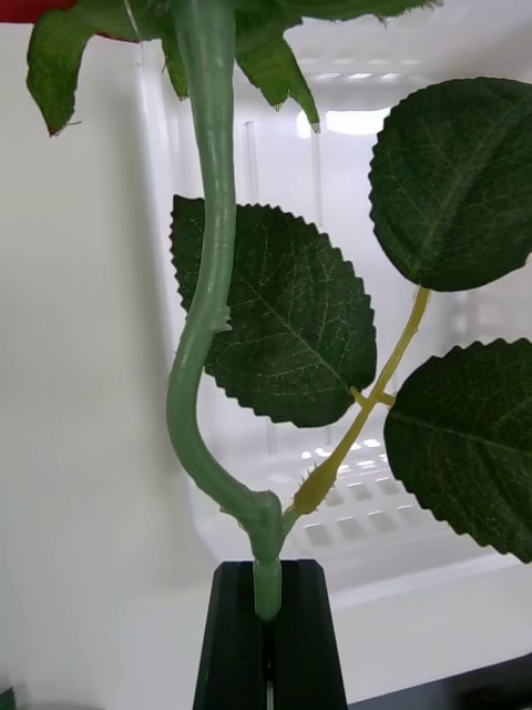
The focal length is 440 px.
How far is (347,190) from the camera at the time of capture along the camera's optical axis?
12.91 inches

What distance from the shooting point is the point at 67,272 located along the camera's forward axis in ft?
1.003

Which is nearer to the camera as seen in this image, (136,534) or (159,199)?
(159,199)

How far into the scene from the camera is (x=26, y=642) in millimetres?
358

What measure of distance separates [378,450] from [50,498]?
27.0 cm

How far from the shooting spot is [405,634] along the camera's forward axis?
439mm

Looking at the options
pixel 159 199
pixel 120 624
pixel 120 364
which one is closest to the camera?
pixel 159 199

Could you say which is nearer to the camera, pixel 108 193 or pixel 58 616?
pixel 108 193

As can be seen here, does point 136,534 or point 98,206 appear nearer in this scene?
point 98,206

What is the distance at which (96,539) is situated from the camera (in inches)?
13.84

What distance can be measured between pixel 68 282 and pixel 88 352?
0.170ft

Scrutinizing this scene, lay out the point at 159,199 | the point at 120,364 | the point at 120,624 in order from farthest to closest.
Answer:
1. the point at 120,624
2. the point at 120,364
3. the point at 159,199

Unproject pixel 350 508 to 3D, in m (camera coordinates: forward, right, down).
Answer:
(0.346, 0.072, 0.121)

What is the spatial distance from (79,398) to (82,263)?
0.100 m

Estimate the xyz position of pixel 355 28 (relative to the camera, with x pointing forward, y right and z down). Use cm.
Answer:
(25.3, 5.6, -19.3)

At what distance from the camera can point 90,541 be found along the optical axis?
1.151ft

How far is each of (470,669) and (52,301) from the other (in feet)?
1.834

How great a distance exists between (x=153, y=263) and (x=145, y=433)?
131 millimetres

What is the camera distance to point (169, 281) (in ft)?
0.946

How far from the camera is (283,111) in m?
0.308

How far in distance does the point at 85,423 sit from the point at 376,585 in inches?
9.21

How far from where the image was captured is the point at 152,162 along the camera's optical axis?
26.7 centimetres

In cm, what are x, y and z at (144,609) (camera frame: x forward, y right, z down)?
(37.4, -10.0, 21.9)
